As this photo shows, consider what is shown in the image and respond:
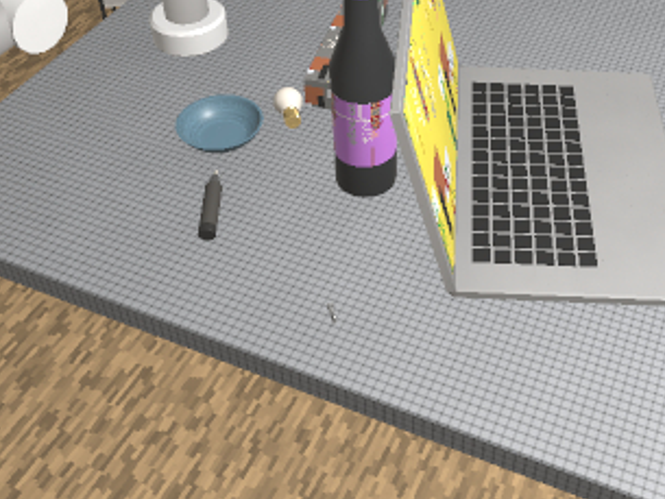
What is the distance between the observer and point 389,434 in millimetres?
1562

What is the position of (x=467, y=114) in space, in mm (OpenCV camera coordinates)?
(142, -142, 947)

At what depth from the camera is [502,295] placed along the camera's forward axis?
0.786 m

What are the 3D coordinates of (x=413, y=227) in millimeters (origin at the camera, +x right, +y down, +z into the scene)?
(76, -21, 856)

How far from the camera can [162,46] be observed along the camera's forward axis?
1.054 meters

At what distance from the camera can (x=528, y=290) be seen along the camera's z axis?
0.782 metres

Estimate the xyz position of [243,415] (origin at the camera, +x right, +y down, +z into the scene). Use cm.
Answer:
(-14.5, 27.4, 160.7)

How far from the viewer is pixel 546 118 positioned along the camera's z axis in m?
0.934

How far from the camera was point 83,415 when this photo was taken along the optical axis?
1.629 metres

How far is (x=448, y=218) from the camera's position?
0.795 metres

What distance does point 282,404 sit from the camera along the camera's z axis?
1.616 meters

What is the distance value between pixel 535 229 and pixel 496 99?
19.5 cm

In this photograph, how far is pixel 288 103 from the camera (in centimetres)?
95.1
